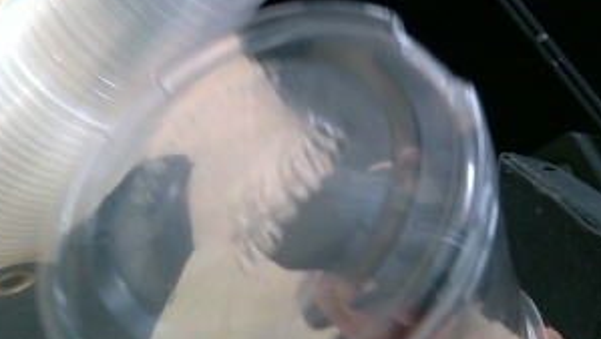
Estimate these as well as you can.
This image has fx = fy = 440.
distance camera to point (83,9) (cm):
13
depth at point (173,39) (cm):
14
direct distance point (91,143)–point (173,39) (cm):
5
